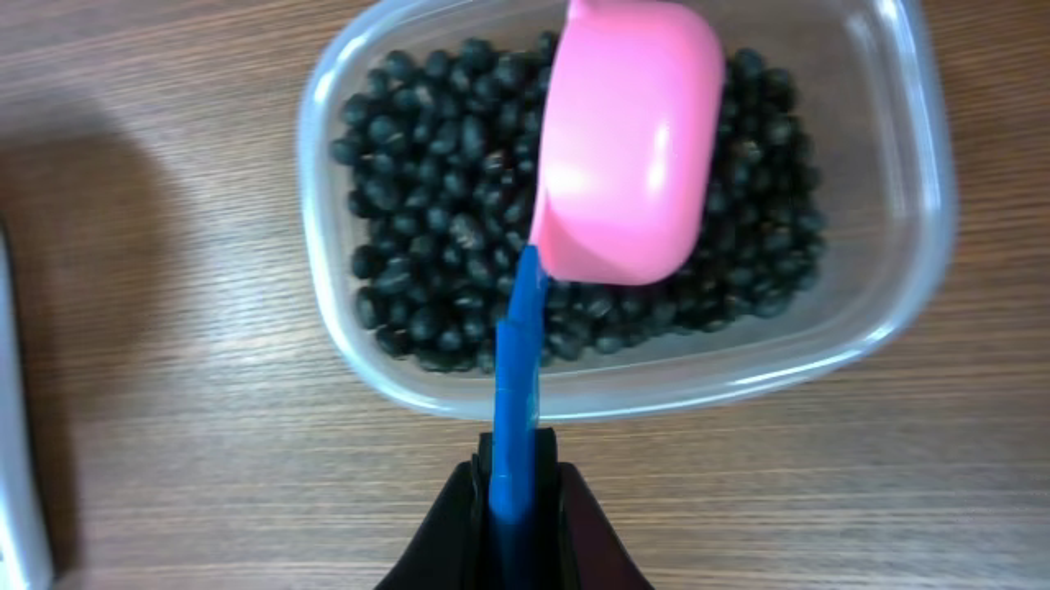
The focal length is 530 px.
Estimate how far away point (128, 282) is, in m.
0.230
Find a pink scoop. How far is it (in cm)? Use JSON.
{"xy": [640, 63], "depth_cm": 11.5}
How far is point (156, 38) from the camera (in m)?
0.230
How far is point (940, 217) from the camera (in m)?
0.124
